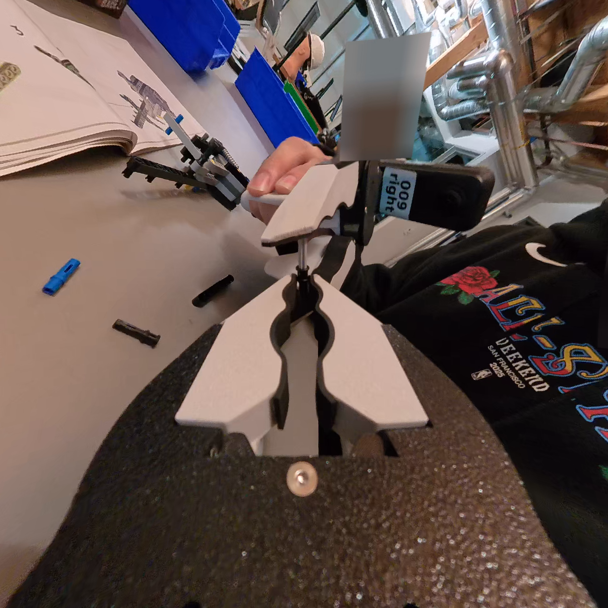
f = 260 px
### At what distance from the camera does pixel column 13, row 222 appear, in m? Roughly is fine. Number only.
0.13

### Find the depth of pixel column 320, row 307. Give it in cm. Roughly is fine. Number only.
11

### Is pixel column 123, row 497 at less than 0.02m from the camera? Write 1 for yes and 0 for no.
0

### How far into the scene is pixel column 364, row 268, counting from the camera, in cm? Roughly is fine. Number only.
41

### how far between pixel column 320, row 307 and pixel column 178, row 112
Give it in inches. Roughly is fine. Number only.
15

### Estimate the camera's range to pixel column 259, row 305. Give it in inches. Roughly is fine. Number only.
4

